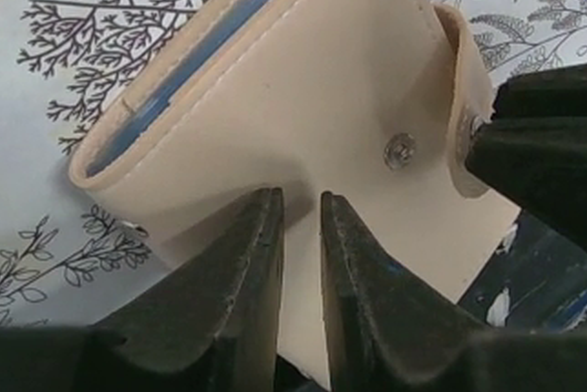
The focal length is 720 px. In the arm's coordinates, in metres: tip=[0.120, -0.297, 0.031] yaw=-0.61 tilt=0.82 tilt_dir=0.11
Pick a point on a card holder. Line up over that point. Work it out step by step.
Card holder: pixel (318, 77)
Going straight down, the gripper lands at: (291, 203)
Offset right in the image: about 0.006 m
Offset up in the image: about 0.027 m
Image right, in the arm's axes = (cos(yaw), sin(yaw)) = (cos(-0.61), sin(-0.61)) = (0.820, -0.573)
Image up, in the arm's axes = (-sin(yaw), cos(yaw)) = (0.573, 0.820)
Move = offset right * image right + offset up * image up = 0.006 * (0.820, -0.573) + 0.027 * (0.573, 0.820) = (0.020, 0.019) m
Goal = tip + move = (0.120, -0.297) + (0.020, 0.019) = (0.140, -0.278) m
Length of the move = sqrt(0.020^2 + 0.019^2) = 0.028 m
Lined up before the move (within 0.02 m)? 0.028 >= 0.02, so no
